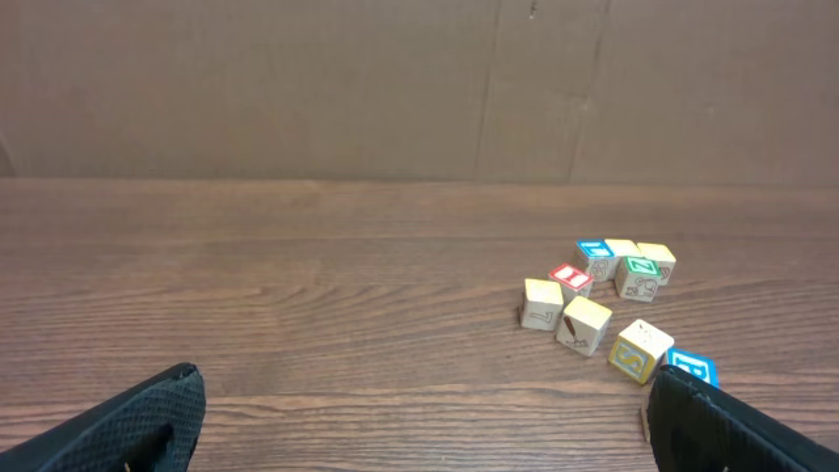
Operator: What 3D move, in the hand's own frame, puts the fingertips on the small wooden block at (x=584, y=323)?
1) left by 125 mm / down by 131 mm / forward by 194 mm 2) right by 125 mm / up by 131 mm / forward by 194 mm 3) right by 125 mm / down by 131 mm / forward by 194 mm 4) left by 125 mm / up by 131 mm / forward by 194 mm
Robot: 3
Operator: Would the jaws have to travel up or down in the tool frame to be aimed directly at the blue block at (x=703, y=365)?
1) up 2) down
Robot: 2
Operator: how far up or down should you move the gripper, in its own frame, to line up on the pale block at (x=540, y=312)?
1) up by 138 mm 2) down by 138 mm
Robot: 2
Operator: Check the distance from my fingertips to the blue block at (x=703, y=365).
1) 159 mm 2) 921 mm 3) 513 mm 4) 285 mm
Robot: 4
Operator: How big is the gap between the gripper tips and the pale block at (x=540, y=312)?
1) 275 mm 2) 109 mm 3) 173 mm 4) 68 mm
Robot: 1
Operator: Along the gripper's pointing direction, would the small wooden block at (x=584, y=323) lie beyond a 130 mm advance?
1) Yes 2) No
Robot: 1
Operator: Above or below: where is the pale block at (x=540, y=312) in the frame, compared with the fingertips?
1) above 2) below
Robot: 1
